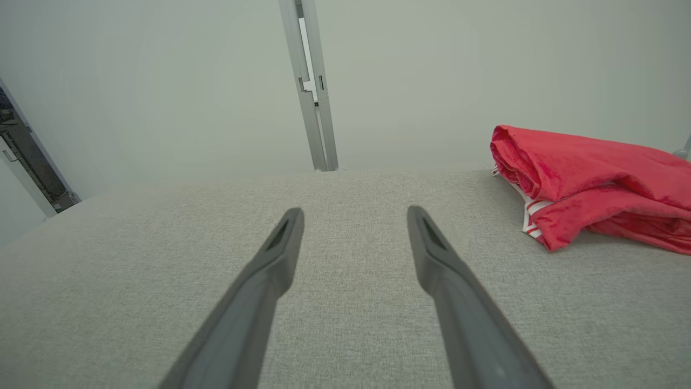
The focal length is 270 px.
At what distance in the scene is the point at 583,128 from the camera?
2.233 ft

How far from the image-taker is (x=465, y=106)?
694mm

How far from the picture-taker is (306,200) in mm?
396

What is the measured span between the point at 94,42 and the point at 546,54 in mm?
1212

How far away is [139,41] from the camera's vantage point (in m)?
0.717

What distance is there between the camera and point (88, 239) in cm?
38.7

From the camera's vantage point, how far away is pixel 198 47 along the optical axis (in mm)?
707

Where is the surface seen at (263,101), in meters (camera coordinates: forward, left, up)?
(0.759, 0.230, 0.258)

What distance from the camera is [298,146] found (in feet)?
2.661

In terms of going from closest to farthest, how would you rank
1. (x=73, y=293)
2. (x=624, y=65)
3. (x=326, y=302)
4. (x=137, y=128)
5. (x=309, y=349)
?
(x=309, y=349) → (x=326, y=302) → (x=73, y=293) → (x=624, y=65) → (x=137, y=128)

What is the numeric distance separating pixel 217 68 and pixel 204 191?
0.434 metres

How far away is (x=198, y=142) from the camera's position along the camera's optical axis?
2.788 feet

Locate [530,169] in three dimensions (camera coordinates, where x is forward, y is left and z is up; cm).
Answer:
(29.2, -20.7, 2.5)

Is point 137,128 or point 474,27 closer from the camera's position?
point 474,27

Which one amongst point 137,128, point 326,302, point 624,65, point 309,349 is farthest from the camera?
point 137,128

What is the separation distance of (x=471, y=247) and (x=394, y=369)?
145 mm

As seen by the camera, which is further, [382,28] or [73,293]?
[382,28]

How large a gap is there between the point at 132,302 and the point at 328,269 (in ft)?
0.668

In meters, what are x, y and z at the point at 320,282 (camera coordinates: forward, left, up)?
(0.256, 0.023, -0.087)

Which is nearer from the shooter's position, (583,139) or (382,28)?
(583,139)

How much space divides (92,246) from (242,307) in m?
0.451

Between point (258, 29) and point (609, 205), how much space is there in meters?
0.761

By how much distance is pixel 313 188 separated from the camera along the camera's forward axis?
42.9cm
